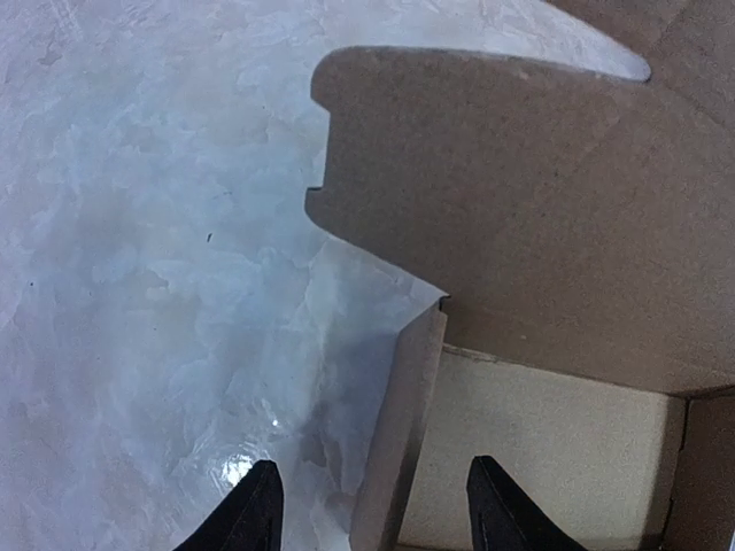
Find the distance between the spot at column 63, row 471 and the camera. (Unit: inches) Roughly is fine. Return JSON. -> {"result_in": 5}
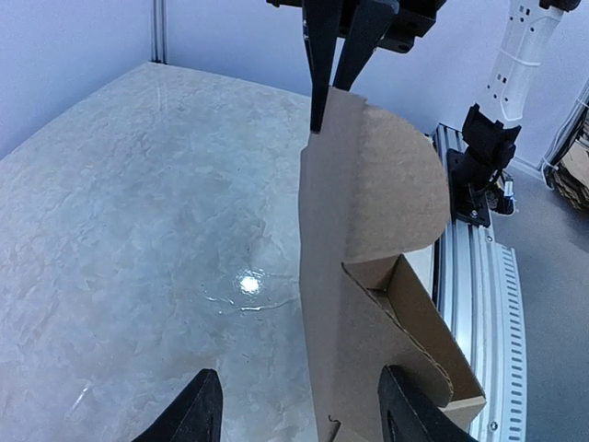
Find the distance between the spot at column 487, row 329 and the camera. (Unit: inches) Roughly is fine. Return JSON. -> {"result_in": 13}
